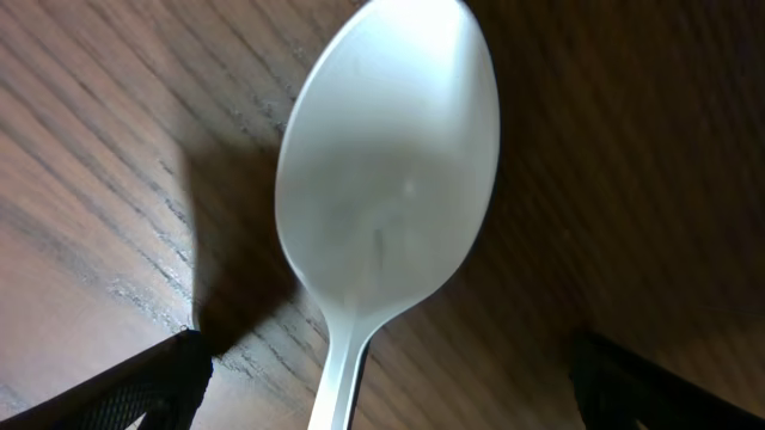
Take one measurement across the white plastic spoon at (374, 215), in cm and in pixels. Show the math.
Real size ≈ 3.9 cm
Opposite edges: (276, 215), (483, 215)
Apparent size = 483 - 276 = 207 px
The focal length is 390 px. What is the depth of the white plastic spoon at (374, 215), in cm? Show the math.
Depth = focal length × real size / apparent size = 390 × 3.9 / 207 = 7.3 cm
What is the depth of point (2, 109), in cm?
7.5
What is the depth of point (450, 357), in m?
0.097
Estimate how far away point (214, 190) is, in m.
0.080
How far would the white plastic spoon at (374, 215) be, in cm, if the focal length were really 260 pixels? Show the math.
Depth = focal length × real size / apparent size = 260 × 3.9 / 207 = 4.9 cm
